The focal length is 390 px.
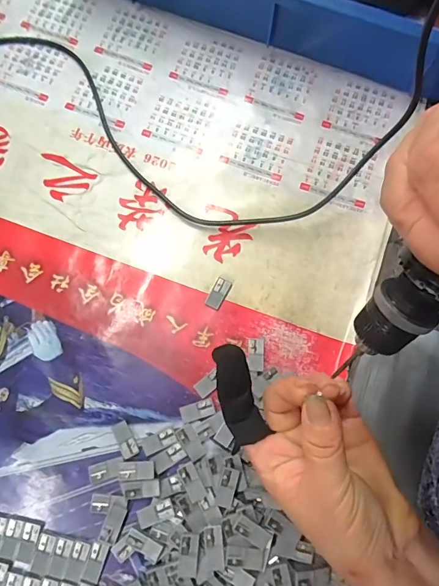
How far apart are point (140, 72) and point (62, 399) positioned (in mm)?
328

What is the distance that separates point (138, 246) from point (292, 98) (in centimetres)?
21.7

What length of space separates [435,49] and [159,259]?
289 millimetres

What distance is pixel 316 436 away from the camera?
0.704 ft

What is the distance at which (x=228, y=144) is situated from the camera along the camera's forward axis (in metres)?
0.387

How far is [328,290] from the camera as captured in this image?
35.1 cm

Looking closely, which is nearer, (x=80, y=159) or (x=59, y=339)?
(x=59, y=339)

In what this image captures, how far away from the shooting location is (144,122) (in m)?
0.390

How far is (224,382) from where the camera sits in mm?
253

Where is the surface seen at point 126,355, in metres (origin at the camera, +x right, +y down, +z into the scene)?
(-0.080, 0.054, 0.338)

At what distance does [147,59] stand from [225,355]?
1.092ft

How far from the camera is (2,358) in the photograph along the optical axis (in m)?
0.336

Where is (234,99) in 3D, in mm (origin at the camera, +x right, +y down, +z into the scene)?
(15, -195, 398)

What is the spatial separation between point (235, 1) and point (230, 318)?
0.961 feet

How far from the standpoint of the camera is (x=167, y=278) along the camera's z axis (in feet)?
1.163

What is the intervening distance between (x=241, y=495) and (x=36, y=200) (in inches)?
12.45

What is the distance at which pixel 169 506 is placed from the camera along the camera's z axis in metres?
0.302

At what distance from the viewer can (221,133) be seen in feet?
1.274

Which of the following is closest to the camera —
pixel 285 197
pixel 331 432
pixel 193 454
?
pixel 331 432

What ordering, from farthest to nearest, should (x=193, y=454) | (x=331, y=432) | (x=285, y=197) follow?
(x=285, y=197)
(x=193, y=454)
(x=331, y=432)

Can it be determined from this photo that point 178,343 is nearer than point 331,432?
No

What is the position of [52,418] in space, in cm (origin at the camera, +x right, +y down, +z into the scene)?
(-13.8, 10.4, 32.6)
